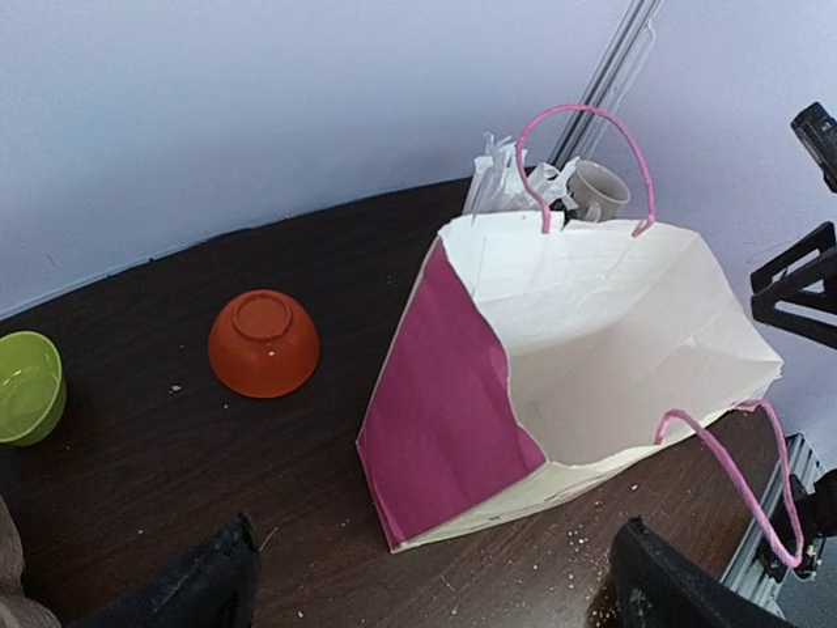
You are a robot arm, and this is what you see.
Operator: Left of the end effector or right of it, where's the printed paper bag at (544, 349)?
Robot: right
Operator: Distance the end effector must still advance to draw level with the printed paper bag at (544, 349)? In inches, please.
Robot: 9.1
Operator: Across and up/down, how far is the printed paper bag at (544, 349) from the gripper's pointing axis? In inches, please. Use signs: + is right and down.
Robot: (3.3, 2.7)
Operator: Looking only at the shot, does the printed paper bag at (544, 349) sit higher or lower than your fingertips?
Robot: higher
